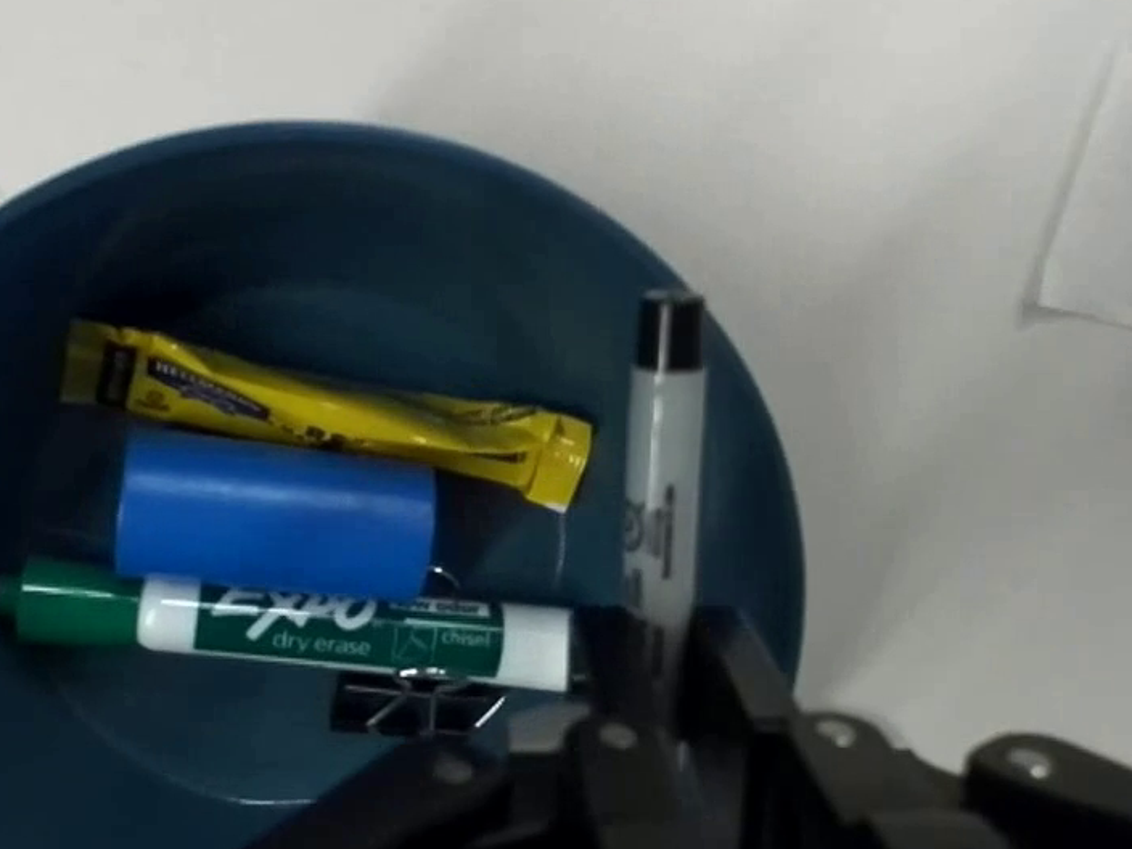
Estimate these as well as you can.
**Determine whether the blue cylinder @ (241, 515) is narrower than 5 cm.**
Yes

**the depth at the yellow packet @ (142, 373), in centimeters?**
Around 22.7 cm

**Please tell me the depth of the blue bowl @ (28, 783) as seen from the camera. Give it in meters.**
Around 0.236 m

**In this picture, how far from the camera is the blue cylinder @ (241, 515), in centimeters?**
Around 22.5 cm

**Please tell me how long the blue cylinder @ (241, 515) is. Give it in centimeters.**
Around 6.0 cm

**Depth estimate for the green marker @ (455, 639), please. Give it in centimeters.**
Around 24.5 cm

